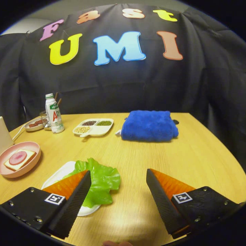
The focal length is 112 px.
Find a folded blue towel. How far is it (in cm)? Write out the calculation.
Location: (149, 125)
Endpoints: (122, 125), (176, 126)
Span in pixels = √((176 - 122)² + (126 - 125)²) = 54 px
True span ≈ 18.4 cm
Distance = focal length · true span / span in pixels = 112 · 18.4 / 54 = 38.2 cm
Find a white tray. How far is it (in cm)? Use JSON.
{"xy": [58, 176], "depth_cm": 21.8}
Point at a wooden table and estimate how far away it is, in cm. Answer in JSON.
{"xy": [188, 157], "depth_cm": 25.3}
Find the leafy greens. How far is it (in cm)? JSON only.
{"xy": [99, 180], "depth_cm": 17.9}
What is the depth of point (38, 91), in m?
0.753
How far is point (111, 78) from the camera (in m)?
0.689
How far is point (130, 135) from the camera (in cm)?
36.7
